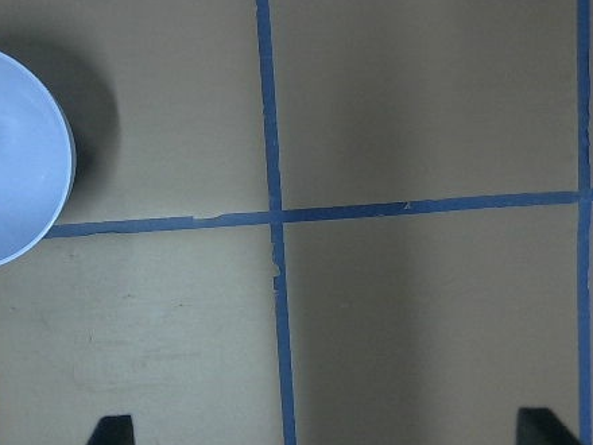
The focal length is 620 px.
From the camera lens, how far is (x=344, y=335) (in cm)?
50.1

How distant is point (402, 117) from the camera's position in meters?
0.48

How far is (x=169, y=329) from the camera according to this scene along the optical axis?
492 mm

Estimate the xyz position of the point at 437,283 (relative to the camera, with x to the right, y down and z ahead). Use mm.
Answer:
(111, 48, 500)

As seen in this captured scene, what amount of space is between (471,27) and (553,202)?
15.1 cm

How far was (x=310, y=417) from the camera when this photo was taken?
0.51 meters

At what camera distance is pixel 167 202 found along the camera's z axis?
0.48m

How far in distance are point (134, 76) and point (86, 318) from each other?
0.19 m

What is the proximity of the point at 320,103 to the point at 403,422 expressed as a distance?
10.41 inches

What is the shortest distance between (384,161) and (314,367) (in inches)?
6.79

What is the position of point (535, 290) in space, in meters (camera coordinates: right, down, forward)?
(0.189, 0.054, 0.506)

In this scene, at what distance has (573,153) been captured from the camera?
493mm

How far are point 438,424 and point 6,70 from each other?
0.42m

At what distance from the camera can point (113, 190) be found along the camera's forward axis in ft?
1.56

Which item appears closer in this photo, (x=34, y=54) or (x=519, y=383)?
(x=34, y=54)

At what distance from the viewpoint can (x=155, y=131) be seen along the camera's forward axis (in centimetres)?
47.1

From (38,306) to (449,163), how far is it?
1.112 feet

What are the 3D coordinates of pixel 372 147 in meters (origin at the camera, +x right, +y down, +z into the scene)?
(0.059, -0.058, 0.483)

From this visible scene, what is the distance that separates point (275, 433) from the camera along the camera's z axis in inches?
20.03
